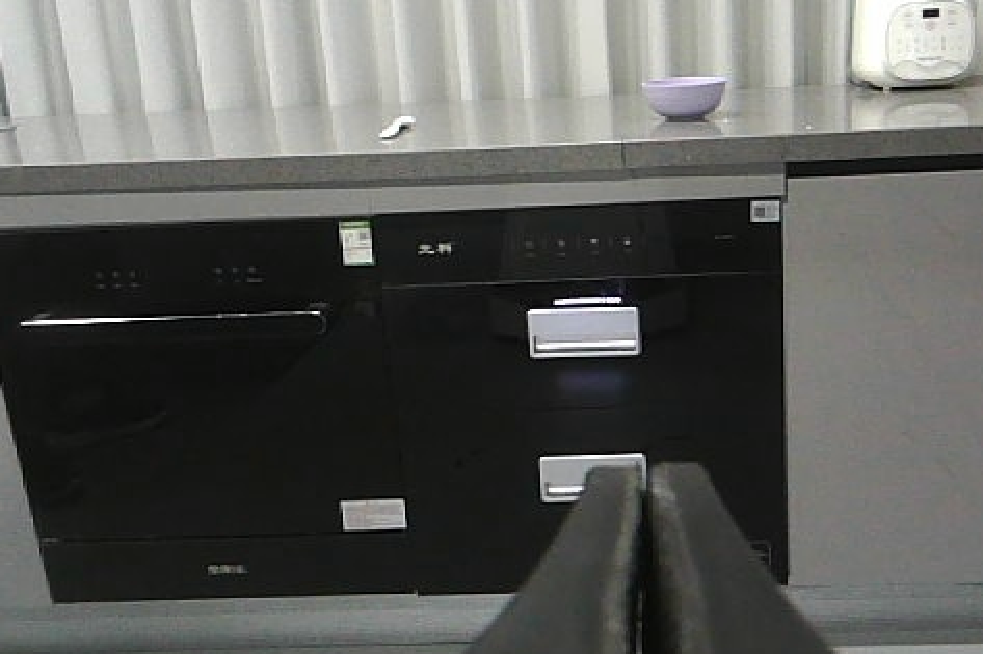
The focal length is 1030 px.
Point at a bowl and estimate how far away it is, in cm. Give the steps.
Pixel: (682, 98)
Edges: (647, 98), (720, 98)
Apparent size = 720 − 647 = 73 px
Physical size ≈ 10.9 cm
Distance = focal length × physical size ÷ apparent size = 1030 × 10.9 ÷ 73 = 153.8 cm
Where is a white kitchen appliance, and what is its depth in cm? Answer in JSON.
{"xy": [913, 3], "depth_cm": 173.9}
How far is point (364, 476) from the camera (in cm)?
157.8
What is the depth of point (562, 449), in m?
1.559
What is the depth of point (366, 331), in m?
1.506
